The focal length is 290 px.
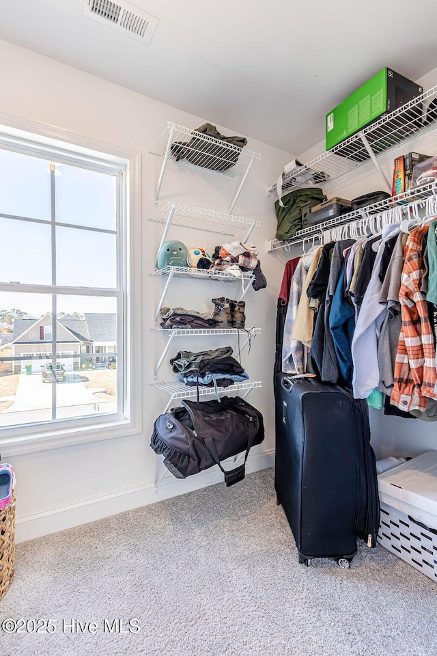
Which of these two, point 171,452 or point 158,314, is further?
point 158,314

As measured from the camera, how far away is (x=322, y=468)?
4.37ft

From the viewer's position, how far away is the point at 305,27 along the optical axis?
4.60 ft

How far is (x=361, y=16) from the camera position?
1.34 m

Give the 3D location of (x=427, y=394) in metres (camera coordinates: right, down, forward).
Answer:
(0.82, 0.26, 1.15)

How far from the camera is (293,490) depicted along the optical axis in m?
1.44

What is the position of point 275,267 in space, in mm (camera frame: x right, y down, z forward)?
(467, -495, 2408)

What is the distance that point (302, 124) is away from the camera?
6.82ft

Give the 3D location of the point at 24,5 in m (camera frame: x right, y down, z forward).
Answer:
(-0.86, -1.43, 1.30)

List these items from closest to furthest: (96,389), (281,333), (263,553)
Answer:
(263,553), (96,389), (281,333)

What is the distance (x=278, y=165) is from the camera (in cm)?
239

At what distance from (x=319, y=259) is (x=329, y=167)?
986mm

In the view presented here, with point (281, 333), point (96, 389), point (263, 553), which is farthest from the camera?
point (281, 333)

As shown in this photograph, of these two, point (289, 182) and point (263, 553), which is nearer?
point (263, 553)

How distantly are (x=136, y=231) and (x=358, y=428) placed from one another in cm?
162

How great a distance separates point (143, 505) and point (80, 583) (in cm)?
57

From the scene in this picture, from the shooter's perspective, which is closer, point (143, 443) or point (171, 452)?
point (171, 452)

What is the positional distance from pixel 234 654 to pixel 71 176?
232 cm

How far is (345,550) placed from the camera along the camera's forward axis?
4.41 feet

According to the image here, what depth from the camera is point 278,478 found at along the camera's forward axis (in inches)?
69.2

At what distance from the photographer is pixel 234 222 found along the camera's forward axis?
7.12 ft

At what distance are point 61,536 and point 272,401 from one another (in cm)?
159

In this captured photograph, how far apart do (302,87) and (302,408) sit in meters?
1.84
